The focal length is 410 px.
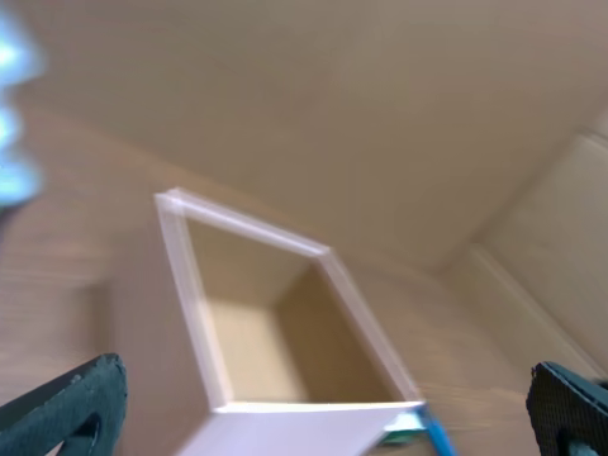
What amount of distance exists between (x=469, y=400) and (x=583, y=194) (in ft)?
1.809

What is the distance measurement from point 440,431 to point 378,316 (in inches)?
8.67

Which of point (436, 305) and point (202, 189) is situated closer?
point (202, 189)

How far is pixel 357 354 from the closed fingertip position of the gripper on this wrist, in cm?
28.4

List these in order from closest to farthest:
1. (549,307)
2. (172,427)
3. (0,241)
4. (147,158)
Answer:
(172,427) → (0,241) → (147,158) → (549,307)

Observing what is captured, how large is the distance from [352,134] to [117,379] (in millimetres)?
683

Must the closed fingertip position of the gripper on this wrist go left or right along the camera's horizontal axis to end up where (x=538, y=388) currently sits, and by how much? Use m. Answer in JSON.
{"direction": "right", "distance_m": 0.047}

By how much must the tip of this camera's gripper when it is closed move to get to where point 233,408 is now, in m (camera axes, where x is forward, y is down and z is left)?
(0.121, 0.060, 0.041)

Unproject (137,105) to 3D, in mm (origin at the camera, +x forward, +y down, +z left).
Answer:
(564, -164, 222)

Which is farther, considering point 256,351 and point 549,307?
point 549,307

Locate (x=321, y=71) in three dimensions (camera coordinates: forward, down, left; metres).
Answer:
(0.633, -0.241, -0.027)

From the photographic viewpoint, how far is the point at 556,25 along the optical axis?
74.8 centimetres

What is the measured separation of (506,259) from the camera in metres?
0.980

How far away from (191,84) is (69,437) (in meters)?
0.555

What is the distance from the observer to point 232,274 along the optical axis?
42.1 cm

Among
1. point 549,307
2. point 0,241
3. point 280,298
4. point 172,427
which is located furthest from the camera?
point 549,307

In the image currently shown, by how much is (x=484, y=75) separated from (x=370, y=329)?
2.019ft

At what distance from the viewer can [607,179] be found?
2.761ft

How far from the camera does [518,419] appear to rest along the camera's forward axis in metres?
0.711

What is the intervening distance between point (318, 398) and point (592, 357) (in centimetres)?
70.7

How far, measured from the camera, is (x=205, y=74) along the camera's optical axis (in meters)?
0.570

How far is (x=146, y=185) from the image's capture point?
535 mm

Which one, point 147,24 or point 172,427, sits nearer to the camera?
point 172,427

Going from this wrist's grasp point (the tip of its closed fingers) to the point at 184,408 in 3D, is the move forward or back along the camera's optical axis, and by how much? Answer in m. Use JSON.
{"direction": "forward", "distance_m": 0.127}

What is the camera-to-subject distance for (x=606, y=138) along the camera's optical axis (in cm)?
86.3

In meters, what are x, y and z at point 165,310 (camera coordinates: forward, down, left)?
(0.259, 0.051, 0.085)

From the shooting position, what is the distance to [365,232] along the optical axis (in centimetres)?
92.7
